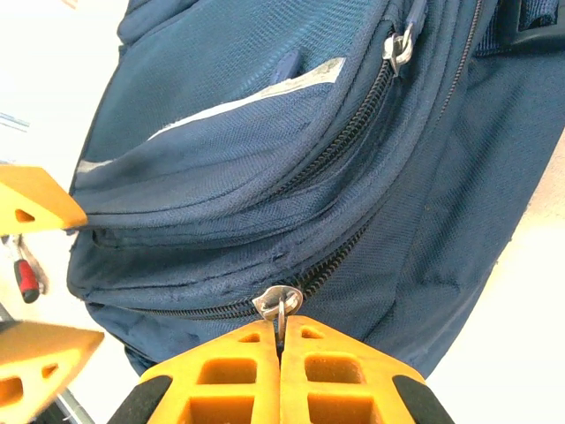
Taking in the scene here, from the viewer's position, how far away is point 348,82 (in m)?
0.10

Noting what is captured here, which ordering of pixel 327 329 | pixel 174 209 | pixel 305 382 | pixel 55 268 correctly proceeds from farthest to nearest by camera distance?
pixel 55 268, pixel 174 209, pixel 327 329, pixel 305 382

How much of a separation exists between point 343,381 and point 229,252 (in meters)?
0.05

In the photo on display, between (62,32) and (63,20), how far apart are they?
0.02 meters

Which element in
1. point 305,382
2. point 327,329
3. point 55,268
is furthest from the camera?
point 55,268

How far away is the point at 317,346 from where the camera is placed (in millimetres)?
75

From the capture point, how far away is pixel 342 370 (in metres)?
0.07

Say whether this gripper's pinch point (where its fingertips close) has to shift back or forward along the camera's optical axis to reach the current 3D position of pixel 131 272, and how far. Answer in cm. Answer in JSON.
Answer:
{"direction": "forward", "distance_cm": 4.4}

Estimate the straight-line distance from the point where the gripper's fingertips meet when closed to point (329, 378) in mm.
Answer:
23

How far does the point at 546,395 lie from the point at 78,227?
0.826ft

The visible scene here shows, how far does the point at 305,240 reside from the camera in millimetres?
101

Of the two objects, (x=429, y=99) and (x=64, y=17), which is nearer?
(x=429, y=99)

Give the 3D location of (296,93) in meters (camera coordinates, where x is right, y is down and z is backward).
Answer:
(0.005, -0.037, -0.110)

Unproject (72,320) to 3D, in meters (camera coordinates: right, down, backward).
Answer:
(-0.239, 0.127, -0.397)

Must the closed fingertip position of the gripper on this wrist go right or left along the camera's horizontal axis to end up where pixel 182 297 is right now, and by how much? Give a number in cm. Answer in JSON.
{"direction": "left", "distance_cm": 3.3}

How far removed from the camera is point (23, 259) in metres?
0.45

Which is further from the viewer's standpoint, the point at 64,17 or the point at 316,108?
the point at 64,17

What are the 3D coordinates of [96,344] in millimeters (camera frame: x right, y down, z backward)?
(-73, 53, -136)

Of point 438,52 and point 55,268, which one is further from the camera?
point 55,268

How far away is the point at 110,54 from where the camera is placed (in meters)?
0.46

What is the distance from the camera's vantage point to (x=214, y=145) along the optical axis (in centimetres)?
12.7

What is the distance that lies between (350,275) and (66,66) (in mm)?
569

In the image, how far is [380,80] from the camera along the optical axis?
0.10 m

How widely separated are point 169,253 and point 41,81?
0.59 meters

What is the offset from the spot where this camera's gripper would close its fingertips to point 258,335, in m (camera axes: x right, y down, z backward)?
(-0.006, -0.004, 0.012)

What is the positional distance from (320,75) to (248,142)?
3.1 centimetres

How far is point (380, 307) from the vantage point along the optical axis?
14.2cm
